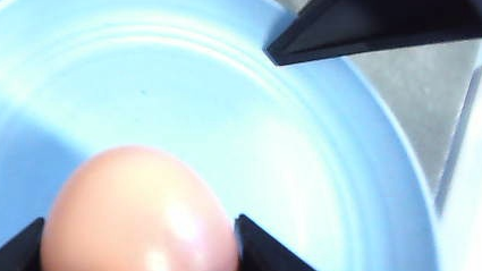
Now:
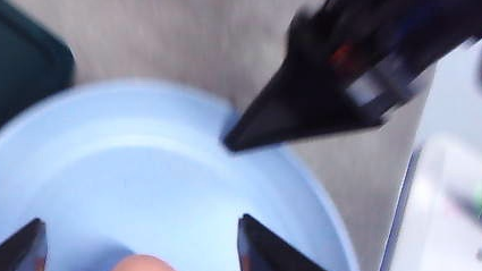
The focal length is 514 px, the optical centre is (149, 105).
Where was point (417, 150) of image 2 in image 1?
[480, 67]
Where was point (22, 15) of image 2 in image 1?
out of view
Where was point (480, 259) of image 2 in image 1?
out of view
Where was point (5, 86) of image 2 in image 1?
out of view
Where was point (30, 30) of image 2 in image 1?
out of view
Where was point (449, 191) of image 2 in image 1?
out of view
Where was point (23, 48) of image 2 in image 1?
out of view
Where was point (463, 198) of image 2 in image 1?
out of view
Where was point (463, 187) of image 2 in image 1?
out of view
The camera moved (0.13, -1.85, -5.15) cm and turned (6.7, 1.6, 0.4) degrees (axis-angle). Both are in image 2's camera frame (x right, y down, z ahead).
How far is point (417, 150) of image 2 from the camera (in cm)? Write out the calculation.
In image 1: (480, 67)
Lens distortion: small
With the camera's turn undone = (480, 67) rotated by (-6.7, -1.6, -0.4) degrees = (459, 125)
Parallax in x = 459 - 417 = 42 px
Pixels from centre = 459 - 149 = 310 px
Depth = (focal length * move right - pixels from centre * move ahead) / parallax = (514 * 0.13 - 310 * (-5.15)) / 42 = (66.82 - (-1596.5)) / 42 = 1663.32 / 42 = 39.6 cm
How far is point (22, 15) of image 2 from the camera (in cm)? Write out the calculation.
In image 1: out of view, so can't triangulate
Estimated depth ~ 34.1 cm
